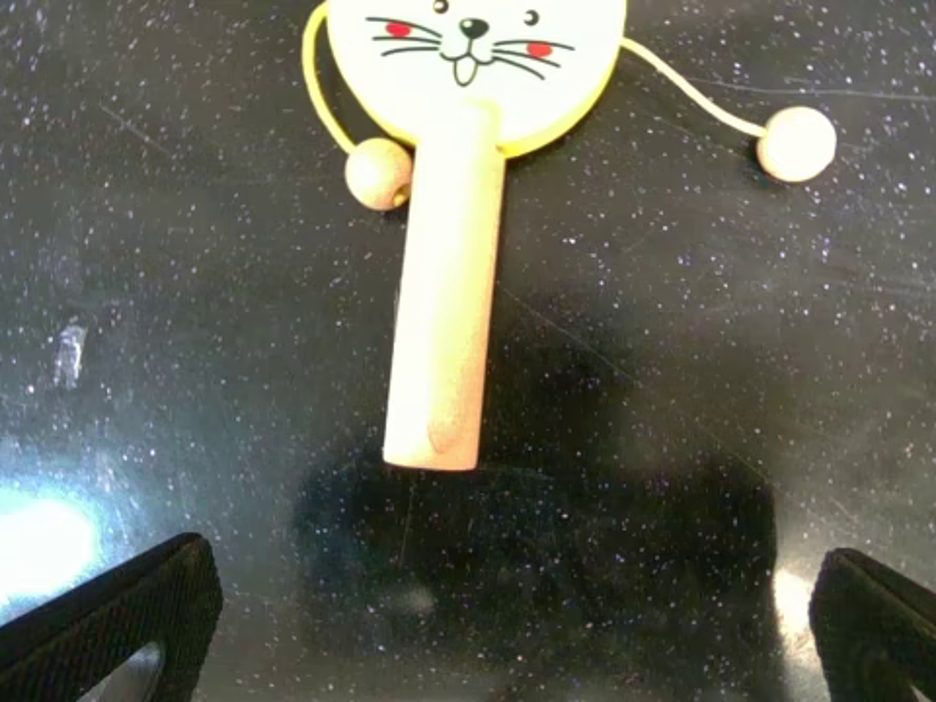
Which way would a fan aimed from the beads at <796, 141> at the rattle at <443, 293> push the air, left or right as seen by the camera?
Left
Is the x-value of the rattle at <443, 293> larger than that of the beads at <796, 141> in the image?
No
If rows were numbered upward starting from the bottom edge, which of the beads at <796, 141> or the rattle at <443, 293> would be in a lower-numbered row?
The rattle
